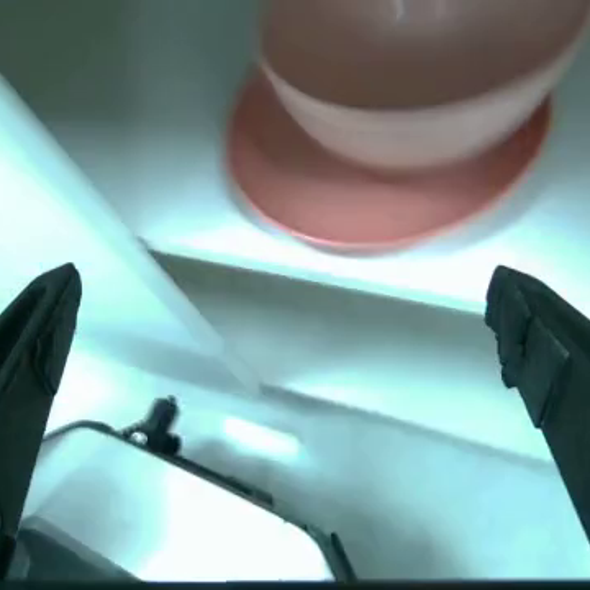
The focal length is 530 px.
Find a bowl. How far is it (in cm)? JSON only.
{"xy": [410, 79], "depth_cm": 26.5}
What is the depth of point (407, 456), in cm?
58.5
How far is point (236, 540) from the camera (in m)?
0.40
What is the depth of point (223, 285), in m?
0.59
